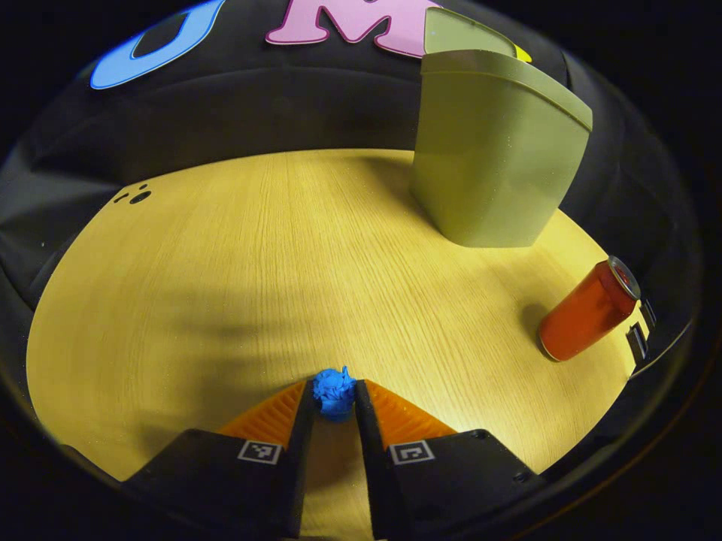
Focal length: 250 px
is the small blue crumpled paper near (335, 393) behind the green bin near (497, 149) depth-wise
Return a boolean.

false

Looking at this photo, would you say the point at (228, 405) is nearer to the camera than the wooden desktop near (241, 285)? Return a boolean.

true

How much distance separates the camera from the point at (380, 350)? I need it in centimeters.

roughly 17.1 centimeters

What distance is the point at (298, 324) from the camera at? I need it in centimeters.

roughly 17.9 centimeters

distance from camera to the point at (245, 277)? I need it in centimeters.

roughly 20.6 centimeters

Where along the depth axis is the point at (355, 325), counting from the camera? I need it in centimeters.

roughly 18.5 centimeters

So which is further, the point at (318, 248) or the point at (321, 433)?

the point at (318, 248)

